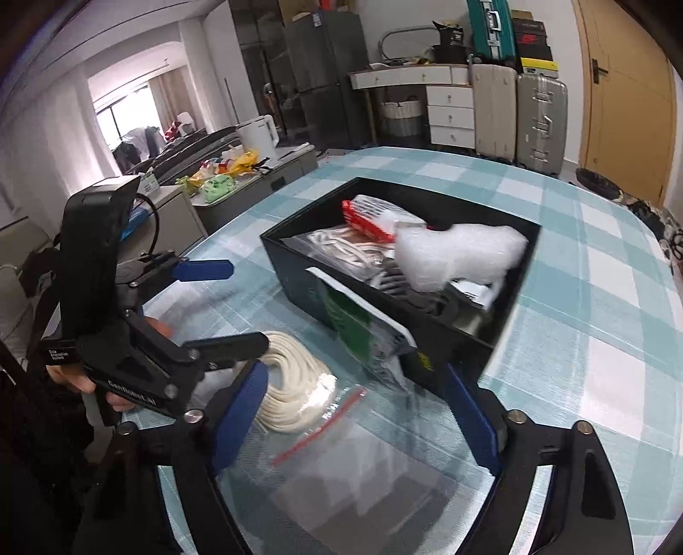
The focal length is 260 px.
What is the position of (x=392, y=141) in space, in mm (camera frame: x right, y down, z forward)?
(314, -1261, 1852)

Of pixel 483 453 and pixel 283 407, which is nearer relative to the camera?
pixel 483 453

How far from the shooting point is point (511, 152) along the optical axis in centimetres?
134.2

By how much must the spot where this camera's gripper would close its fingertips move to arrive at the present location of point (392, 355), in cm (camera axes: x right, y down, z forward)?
(1.8, -0.6, 0.1)

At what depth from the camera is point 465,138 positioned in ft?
4.88

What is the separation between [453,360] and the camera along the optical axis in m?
0.12

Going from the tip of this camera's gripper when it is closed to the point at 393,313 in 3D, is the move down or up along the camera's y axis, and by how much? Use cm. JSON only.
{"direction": "up", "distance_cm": 2.8}

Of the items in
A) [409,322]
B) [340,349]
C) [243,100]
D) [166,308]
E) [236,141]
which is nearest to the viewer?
[409,322]

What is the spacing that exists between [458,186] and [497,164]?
16.7 cm

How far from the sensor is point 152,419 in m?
0.16

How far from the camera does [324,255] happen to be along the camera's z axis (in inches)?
7.14

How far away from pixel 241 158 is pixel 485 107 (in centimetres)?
152.2

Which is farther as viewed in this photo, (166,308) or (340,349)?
(166,308)

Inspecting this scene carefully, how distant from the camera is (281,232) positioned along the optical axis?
19.6 centimetres

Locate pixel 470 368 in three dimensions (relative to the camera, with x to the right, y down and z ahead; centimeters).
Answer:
(5.5, 3.4, 11.2)

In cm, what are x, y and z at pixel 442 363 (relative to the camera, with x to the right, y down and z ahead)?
(4.5, 3.4, 12.6)

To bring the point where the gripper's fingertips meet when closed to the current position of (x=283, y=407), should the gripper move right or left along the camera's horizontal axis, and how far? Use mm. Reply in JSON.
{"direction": "left", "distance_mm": 47}

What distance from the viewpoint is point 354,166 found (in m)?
0.48

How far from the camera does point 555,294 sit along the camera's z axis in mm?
189

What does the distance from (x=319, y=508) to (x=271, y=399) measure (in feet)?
0.26

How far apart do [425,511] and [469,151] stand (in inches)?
79.83

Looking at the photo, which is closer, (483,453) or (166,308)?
(483,453)

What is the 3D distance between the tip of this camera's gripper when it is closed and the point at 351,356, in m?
0.06

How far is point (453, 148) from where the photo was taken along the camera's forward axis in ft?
5.35

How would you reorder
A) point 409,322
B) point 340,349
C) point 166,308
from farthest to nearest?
1. point 166,308
2. point 340,349
3. point 409,322

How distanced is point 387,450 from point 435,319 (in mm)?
88

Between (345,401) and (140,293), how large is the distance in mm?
171
